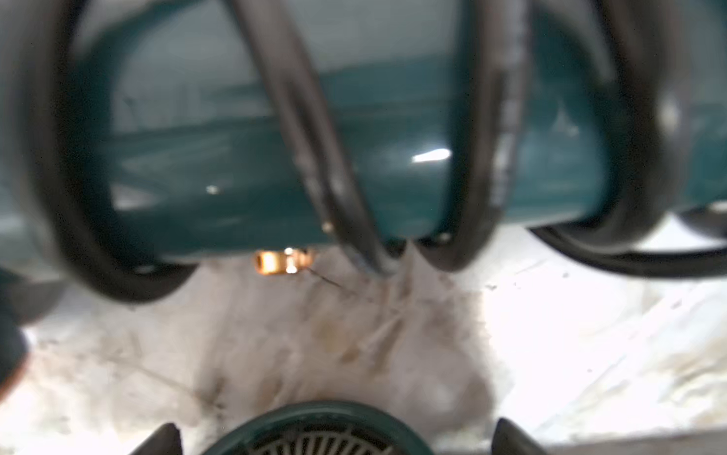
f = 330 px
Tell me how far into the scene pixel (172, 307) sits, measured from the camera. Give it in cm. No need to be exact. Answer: About 9 centimeters
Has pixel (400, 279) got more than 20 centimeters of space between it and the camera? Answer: No
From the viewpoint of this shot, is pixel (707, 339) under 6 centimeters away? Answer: No
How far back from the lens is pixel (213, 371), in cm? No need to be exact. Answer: About 9 centimeters
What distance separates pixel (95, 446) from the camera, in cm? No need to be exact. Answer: About 10 centimeters
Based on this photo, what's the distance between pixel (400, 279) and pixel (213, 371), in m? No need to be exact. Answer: About 0.06 meters
